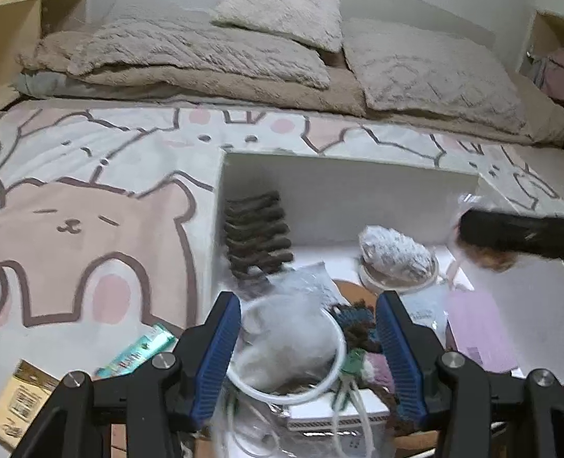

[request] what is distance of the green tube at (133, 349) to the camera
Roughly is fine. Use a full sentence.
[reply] In this image, the depth of the green tube at (133, 349) is roughly 24 cm.
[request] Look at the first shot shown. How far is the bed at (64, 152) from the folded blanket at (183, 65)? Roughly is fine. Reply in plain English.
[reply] Straight-line distance, the bed at (64, 152) to the folded blanket at (183, 65): 36 cm.
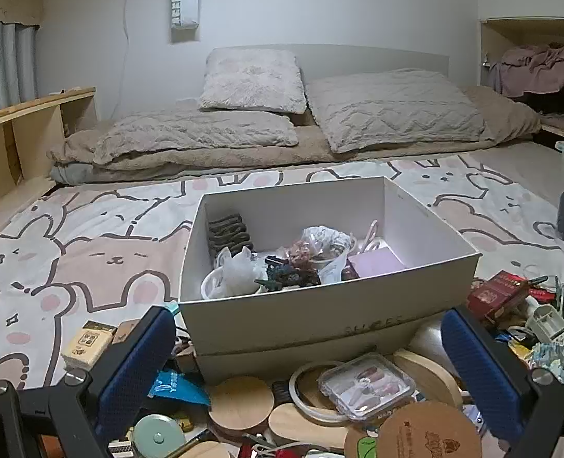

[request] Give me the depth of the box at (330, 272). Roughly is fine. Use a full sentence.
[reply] In this image, the depth of the box at (330, 272) is roughly 40 cm.
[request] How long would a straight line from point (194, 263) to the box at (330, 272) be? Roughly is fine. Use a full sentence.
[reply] The distance separating point (194, 263) and the box at (330, 272) is roughly 17 cm.
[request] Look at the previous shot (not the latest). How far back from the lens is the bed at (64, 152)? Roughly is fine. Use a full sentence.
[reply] The range from the camera to the bed at (64, 152) is 45 cm.
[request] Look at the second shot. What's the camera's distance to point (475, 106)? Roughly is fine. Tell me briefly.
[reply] The depth of point (475, 106) is 106 cm.
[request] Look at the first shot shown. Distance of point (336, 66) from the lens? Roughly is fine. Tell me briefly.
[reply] From the lens, point (336, 66) is about 90 cm away.
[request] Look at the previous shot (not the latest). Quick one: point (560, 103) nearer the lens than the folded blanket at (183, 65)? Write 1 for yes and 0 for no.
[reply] 0
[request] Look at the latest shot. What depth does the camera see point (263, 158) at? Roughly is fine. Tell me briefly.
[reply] The distance between the lens and point (263, 158) is 97 cm.
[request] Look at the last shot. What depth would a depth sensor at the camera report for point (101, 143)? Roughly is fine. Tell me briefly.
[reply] The range from the camera to point (101, 143) is 90 cm.
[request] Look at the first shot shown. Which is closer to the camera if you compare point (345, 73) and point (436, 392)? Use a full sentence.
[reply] Of point (345, 73) and point (436, 392), the shallower in depth is point (436, 392).
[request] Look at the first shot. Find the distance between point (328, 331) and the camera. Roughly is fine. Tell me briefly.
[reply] By my estimate, point (328, 331) is 19 cm from the camera.
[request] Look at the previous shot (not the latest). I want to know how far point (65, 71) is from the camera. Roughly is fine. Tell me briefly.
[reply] Looking through the camera, point (65, 71) is about 58 cm away.
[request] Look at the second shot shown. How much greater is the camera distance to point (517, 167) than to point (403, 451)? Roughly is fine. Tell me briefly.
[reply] Relative to point (403, 451), point (517, 167) is further back by 64 cm.
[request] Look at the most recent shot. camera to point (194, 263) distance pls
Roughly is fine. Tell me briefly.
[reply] The camera's distance to point (194, 263) comes out to 37 cm.
